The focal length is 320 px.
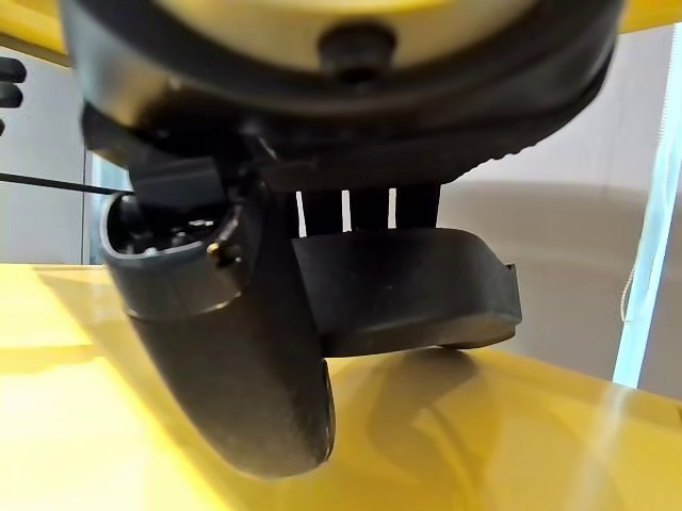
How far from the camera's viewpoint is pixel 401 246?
11.0 centimetres

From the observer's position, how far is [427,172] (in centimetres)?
7.1

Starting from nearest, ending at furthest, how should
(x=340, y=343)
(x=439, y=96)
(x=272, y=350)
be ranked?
(x=439, y=96)
(x=272, y=350)
(x=340, y=343)

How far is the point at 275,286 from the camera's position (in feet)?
0.21

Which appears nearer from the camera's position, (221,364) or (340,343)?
(221,364)

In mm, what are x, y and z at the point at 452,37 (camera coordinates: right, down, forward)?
(14, -29, 40)

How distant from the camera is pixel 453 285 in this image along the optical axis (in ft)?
0.32

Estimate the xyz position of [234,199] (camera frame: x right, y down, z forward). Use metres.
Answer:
(-0.020, -0.012, 0.059)

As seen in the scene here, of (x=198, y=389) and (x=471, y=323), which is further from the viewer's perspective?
(x=471, y=323)

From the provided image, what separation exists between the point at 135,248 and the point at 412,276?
0.07 meters

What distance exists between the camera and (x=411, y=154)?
62mm

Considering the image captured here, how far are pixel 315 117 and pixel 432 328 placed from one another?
0.07 meters

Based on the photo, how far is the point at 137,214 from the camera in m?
0.06

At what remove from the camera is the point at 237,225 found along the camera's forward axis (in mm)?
58

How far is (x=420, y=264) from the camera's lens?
0.10 meters

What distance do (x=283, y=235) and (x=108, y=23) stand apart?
0.139 feet

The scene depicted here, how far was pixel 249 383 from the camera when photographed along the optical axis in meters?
0.07

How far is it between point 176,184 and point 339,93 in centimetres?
3.3

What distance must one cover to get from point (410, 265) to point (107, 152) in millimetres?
82

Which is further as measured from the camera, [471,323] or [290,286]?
[471,323]

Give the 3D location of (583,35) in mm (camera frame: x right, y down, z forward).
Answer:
(34, -32, 44)

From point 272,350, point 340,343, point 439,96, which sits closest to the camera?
point 439,96

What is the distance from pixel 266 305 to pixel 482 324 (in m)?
0.07
